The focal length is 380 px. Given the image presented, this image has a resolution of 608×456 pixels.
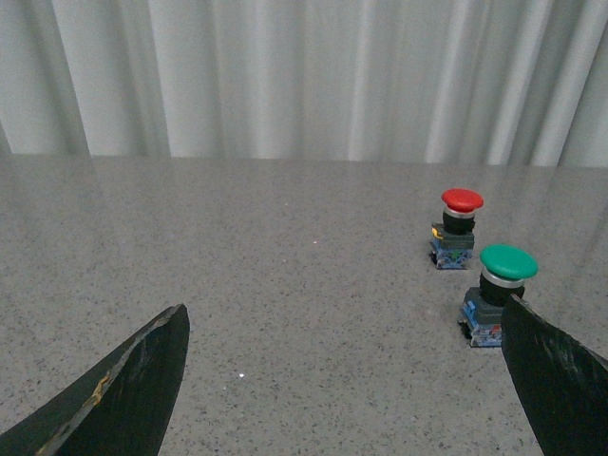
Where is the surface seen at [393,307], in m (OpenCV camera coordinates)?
(0.079, 0.065, 0.334)

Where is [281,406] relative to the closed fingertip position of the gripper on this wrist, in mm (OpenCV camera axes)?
(-23, 91, 145)

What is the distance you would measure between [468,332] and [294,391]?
0.152 m

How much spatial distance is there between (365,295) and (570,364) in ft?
0.899

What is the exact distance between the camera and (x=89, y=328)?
0.308m

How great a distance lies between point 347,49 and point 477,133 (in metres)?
0.278

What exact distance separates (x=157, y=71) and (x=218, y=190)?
240 millimetres

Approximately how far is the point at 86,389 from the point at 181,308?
0.034 m

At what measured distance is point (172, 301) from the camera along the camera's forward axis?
0.339m

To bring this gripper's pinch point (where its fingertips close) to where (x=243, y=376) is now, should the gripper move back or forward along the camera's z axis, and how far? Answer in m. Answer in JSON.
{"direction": "forward", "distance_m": 0.166}

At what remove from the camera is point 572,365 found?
75mm

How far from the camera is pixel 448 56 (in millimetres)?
598

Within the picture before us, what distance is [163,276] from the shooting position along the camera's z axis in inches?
14.58

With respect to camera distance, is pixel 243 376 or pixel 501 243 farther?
pixel 501 243

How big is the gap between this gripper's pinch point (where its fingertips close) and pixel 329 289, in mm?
257

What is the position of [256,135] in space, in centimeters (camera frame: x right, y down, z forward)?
(-8.4, -17.3, 66.8)

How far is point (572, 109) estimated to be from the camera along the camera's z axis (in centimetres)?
63.1

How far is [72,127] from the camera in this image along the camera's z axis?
70.8cm

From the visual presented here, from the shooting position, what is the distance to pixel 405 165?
677 millimetres

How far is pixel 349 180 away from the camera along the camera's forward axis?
0.605 metres

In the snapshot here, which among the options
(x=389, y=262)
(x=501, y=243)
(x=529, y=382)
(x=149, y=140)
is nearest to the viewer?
(x=529, y=382)

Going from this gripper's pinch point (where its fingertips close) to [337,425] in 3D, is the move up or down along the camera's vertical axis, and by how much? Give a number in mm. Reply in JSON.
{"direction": "down", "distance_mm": 98}

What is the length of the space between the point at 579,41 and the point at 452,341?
0.566 metres

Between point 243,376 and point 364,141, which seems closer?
point 243,376

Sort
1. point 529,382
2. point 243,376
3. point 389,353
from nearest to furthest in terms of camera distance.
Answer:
point 529,382 → point 243,376 → point 389,353

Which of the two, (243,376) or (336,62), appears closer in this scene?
(243,376)

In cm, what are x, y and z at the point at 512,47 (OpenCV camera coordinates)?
(33.7, -30.1, 60.5)
